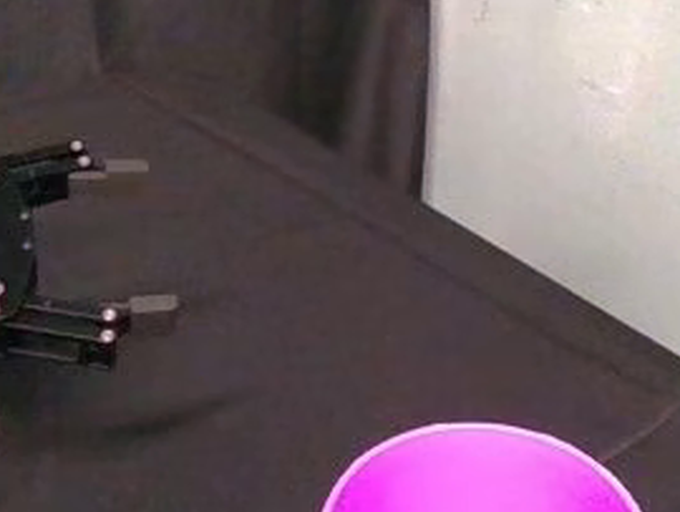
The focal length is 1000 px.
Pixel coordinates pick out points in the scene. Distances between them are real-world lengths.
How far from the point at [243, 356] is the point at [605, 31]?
507 mm
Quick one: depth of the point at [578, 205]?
954 mm
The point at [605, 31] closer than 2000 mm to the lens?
yes
